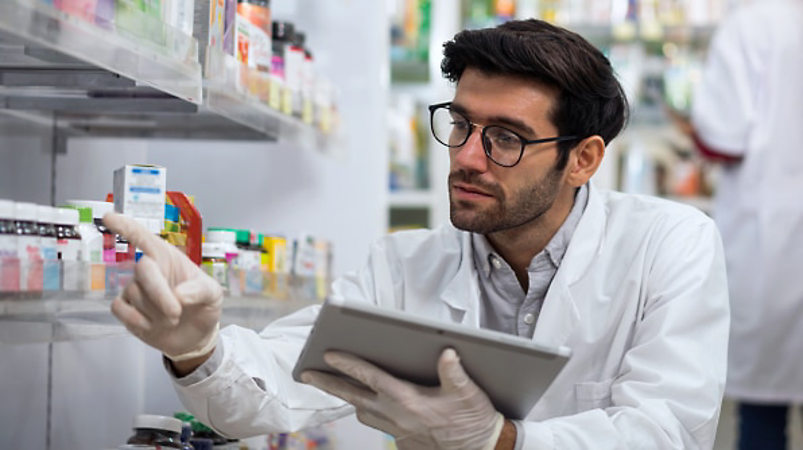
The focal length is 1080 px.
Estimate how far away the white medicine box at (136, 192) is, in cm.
159.4
